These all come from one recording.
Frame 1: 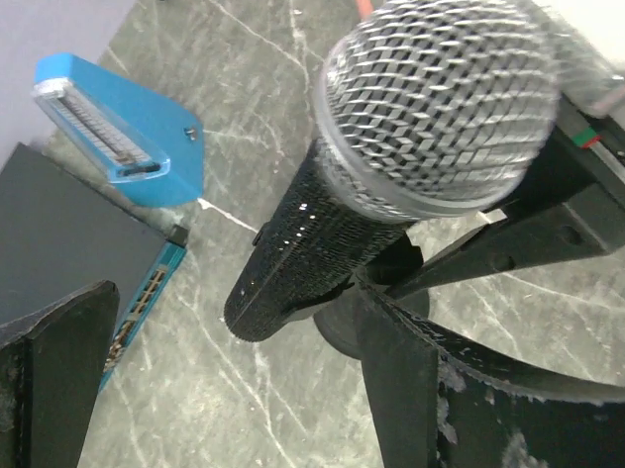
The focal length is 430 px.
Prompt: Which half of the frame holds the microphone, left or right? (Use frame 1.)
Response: Right.

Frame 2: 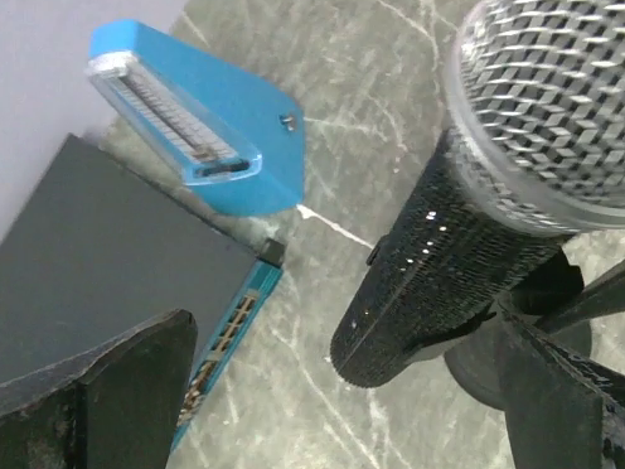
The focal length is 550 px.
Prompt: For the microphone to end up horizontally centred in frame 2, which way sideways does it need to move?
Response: Left.

